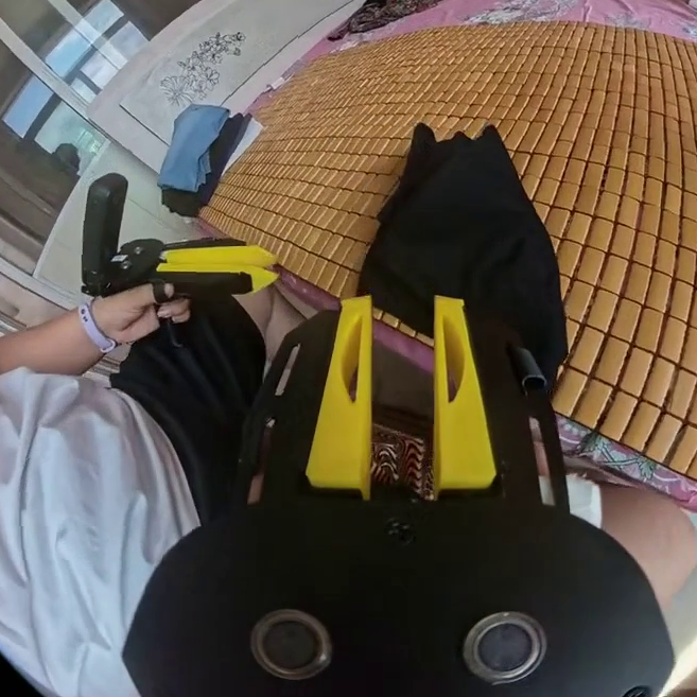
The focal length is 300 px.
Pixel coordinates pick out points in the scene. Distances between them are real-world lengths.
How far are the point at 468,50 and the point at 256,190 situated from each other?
52.3cm

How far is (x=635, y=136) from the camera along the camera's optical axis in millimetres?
163

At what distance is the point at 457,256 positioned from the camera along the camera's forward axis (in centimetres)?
24.7

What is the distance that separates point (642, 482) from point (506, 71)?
584 millimetres

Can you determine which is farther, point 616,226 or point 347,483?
point 616,226

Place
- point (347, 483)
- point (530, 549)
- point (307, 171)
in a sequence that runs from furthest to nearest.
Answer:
point (307, 171) > point (347, 483) > point (530, 549)

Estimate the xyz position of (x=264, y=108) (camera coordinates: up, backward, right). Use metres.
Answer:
(0.763, -0.764, -0.316)

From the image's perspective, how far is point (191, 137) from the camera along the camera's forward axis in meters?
0.584

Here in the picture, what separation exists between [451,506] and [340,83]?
2.776 feet

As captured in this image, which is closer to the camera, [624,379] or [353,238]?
[624,379]

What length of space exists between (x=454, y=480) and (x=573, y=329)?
199mm

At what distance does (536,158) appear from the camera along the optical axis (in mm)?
234

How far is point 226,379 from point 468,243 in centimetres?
31.9

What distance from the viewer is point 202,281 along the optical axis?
9.06 inches

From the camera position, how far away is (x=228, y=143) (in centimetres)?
63.6

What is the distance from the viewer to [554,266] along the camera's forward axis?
19.9 cm

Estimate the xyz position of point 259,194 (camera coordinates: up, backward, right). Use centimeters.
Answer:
(28.6, -51.6, -18.2)

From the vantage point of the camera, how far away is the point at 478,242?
0.779 ft

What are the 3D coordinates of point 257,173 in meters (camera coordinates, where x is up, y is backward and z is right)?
(0.368, -0.565, -0.213)

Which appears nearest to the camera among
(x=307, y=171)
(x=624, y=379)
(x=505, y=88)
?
(x=624, y=379)

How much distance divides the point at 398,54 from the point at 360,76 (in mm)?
111

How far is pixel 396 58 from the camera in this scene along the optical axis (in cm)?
46.3
